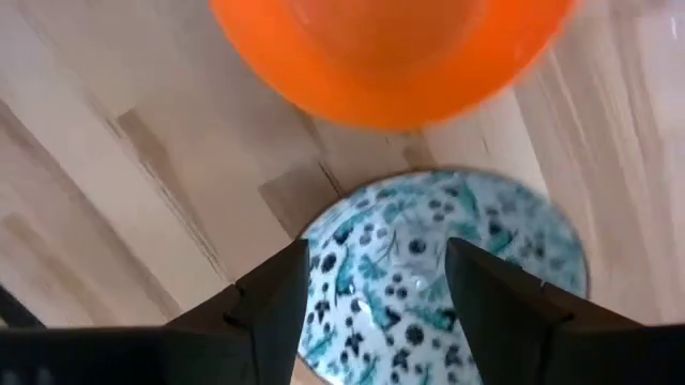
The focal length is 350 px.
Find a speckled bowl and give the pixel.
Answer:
(444, 266)

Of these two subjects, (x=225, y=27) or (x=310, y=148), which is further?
(x=310, y=148)

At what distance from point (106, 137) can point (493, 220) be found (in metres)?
0.205

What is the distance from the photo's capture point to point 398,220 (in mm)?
179

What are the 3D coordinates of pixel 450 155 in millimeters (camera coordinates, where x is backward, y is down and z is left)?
(-173, -19, -51)

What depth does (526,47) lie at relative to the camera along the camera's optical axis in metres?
0.120

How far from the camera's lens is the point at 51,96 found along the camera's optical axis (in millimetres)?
174

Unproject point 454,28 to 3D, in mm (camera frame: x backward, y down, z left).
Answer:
(-148, -71, -46)

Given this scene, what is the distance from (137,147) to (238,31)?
10.5 centimetres

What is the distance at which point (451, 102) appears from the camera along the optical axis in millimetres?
130

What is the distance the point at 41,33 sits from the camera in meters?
0.163

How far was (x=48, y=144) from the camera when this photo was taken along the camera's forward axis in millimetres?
184

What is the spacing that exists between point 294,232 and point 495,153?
0.371 ft

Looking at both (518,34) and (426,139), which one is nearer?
(518,34)

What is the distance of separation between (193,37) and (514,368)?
0.175 metres

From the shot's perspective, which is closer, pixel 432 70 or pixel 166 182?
pixel 432 70

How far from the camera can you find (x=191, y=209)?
0.193m

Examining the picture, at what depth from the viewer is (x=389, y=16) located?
5.87 inches
